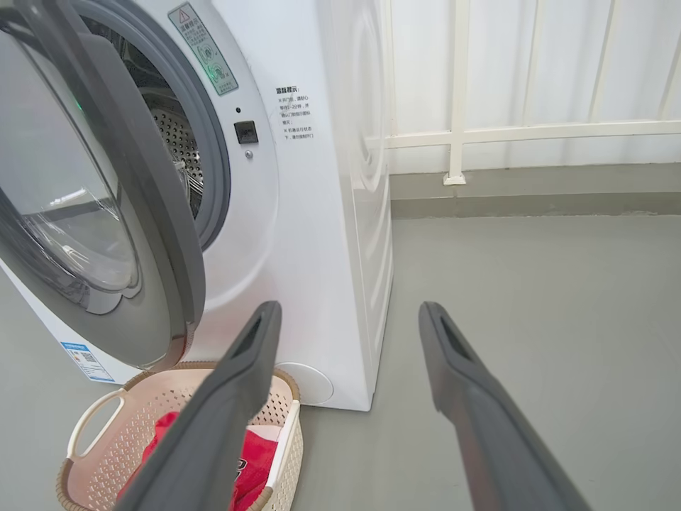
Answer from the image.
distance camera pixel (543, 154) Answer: I'd say 125.7 centimeters.
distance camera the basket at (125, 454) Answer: I'd say 48.9 centimeters.
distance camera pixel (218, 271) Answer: I'd say 48.6 centimeters.
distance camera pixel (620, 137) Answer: I'd say 116.9 centimeters.
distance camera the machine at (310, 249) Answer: I'd say 41.3 centimeters.
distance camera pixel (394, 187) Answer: I'd say 128.6 centimeters.
